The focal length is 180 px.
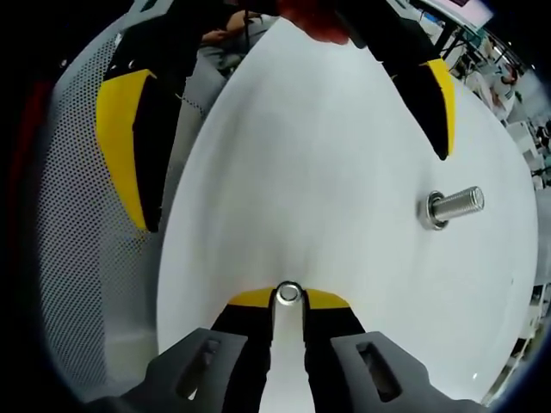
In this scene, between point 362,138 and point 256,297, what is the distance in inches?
6.38

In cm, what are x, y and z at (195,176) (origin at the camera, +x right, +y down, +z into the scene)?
(-7.8, -3.1, 15.1)

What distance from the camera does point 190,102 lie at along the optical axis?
16.3cm

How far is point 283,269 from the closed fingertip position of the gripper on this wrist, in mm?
19

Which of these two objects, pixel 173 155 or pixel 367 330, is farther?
pixel 173 155

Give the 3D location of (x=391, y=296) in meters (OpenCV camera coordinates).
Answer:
(0.095, 0.075, 0.125)

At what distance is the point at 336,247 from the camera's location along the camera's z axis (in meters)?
0.136

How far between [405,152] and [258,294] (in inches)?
7.36

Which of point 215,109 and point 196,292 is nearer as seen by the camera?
point 196,292

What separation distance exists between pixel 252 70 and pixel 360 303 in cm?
27.7

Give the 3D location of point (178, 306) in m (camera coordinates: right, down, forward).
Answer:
(-0.093, 0.086, 0.128)

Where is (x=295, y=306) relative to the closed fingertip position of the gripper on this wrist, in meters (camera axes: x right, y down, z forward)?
(0.007, 0.013, 0.002)

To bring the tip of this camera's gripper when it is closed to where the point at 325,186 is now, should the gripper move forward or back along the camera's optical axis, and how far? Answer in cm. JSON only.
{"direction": "forward", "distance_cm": 2.0}

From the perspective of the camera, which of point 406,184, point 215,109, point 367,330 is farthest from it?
point 215,109

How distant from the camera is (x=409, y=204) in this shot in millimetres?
141

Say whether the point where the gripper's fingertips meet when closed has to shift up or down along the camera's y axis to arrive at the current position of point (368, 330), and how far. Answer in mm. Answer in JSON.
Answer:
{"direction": "down", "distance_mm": 43}

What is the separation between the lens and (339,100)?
0.165 m

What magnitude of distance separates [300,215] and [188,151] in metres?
0.128

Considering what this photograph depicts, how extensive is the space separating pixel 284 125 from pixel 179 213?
0.126 metres

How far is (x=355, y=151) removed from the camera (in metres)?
0.152

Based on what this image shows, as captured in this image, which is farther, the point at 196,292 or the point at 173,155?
the point at 173,155

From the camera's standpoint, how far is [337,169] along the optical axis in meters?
0.148

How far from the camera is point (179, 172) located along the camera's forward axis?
0.156m

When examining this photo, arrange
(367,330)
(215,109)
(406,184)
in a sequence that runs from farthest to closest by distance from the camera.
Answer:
(215,109)
(406,184)
(367,330)

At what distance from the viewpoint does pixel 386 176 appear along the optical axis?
0.146 m

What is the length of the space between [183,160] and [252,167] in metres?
0.074

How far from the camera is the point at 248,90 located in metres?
0.170
